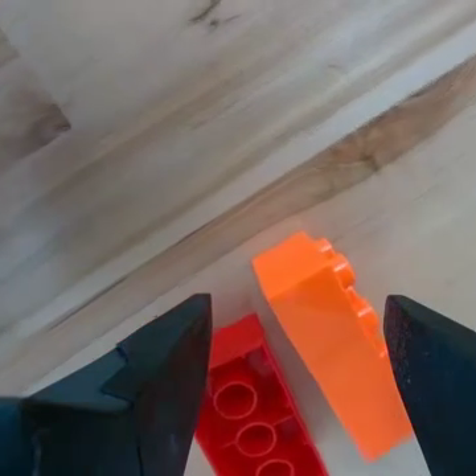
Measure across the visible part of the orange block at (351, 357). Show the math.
True size ≈ 7.0 cm
Opposite edges: (284, 241), (400, 443)
Size in the image = √((400 − 284)² + (443 − 241)²) = 233 px
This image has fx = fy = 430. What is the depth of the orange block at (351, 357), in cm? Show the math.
Depth = focal length × true size ÷ size in the image = 430 × 7.0 ÷ 233 = 12.9 cm
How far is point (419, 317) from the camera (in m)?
0.091
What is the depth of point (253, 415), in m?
0.131
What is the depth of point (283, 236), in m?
0.139
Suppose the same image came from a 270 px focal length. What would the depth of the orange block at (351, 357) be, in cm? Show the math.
Depth = focal length × true size ÷ size in the image = 270 × 7.0 ÷ 233 = 8.1 cm
